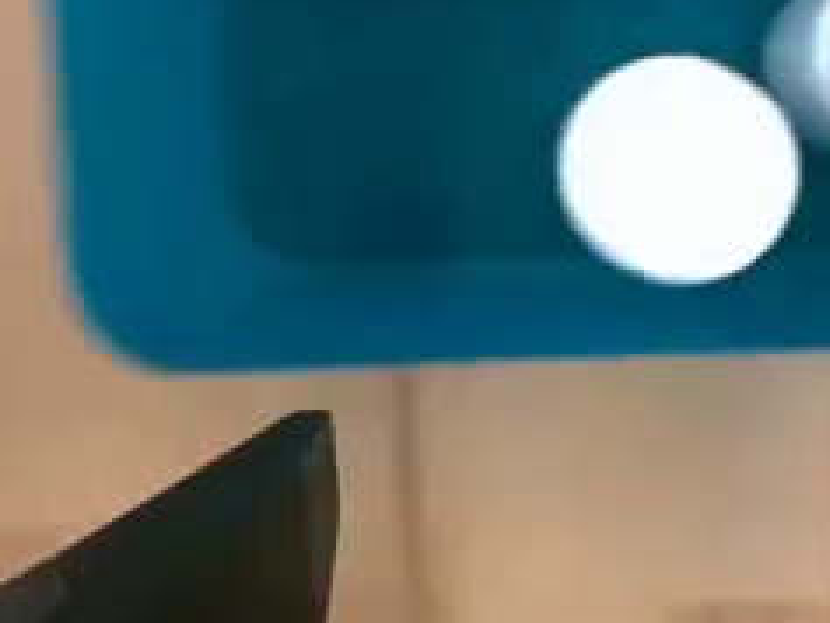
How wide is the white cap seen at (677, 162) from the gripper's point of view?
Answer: 1.5 inches.
